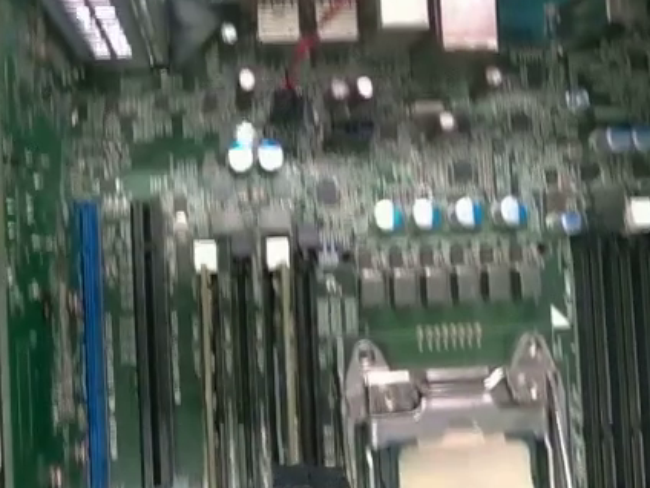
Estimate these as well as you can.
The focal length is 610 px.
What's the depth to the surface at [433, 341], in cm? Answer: about 20.1cm
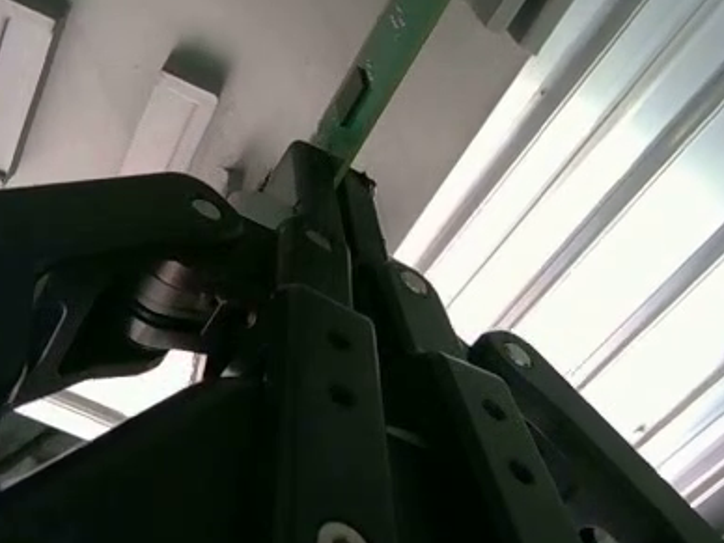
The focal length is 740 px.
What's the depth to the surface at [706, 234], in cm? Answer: about 25.3cm
